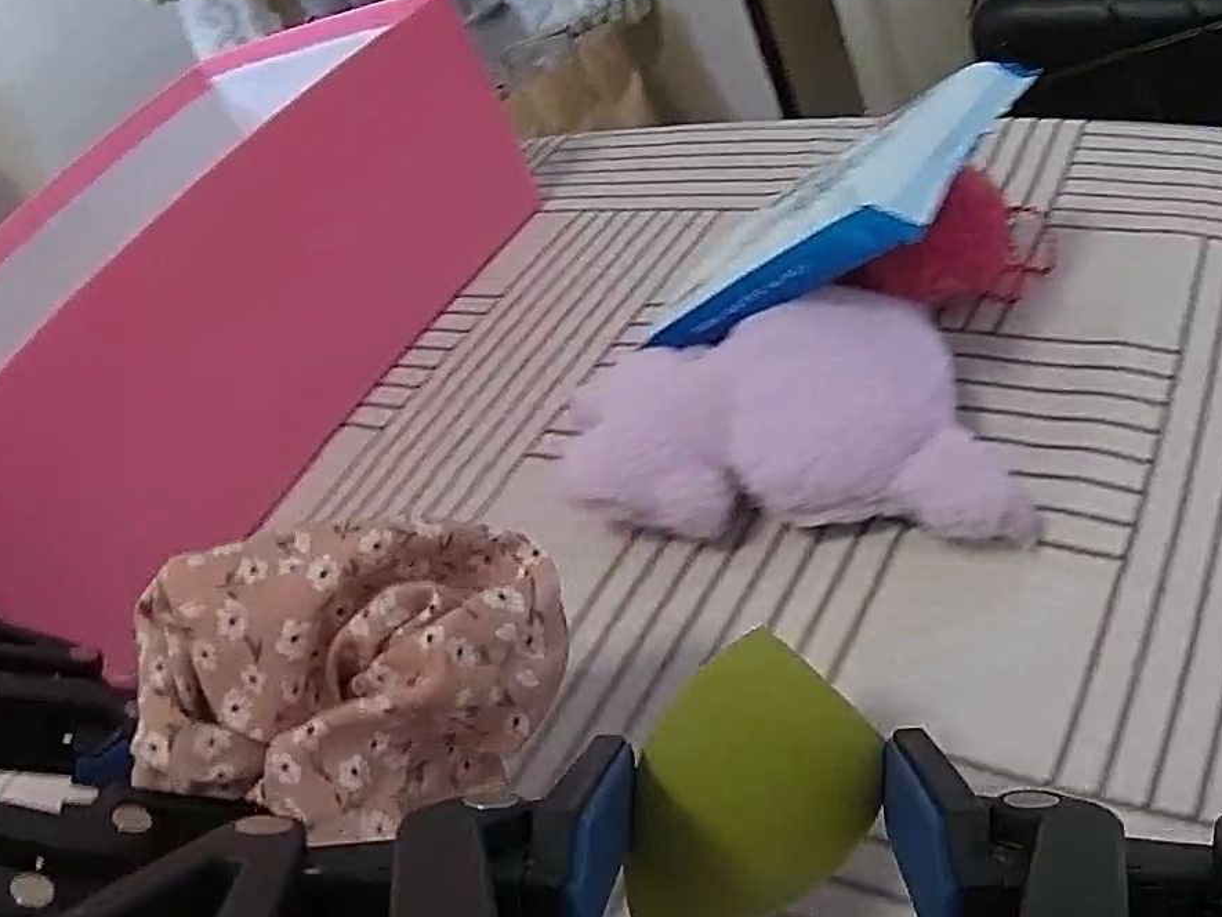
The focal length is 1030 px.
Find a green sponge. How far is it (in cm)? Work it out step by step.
Pixel: (761, 769)
Edges: (630, 914), (838, 695)
Size in the image = √((838 − 630)² + (914 − 695)²) = 302 px
Physical size ≈ 4.4 cm
Depth = focal length × physical size ÷ size in the image = 1030 × 4.4 ÷ 302 = 15.0 cm
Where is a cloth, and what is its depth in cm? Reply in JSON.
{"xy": [338, 677], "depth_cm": 16.1}
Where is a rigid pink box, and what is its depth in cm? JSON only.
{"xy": [109, 397], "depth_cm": 27.0}
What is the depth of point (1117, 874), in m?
0.08
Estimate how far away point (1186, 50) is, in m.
0.73
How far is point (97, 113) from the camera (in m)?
1.23
